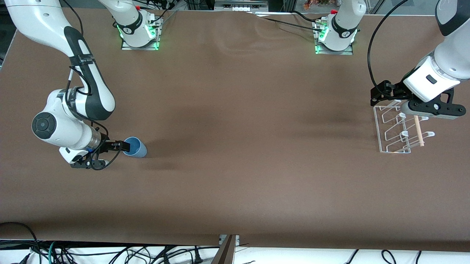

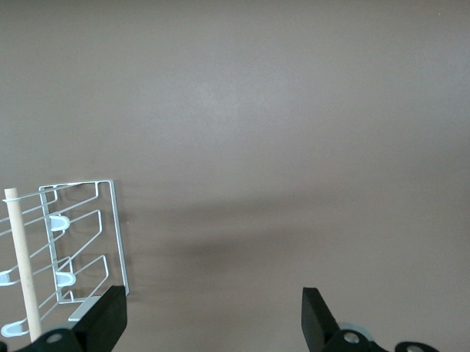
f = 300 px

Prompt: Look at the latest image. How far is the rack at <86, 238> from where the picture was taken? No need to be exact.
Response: 55 cm

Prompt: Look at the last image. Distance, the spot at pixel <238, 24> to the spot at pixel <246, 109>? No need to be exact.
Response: 14 cm

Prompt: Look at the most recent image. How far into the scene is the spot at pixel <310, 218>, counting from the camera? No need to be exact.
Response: 55 cm

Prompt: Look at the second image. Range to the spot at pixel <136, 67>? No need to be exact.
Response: 51 cm

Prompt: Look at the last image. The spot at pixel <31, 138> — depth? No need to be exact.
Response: 53 cm

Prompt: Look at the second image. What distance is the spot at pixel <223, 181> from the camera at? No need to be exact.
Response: 54 cm

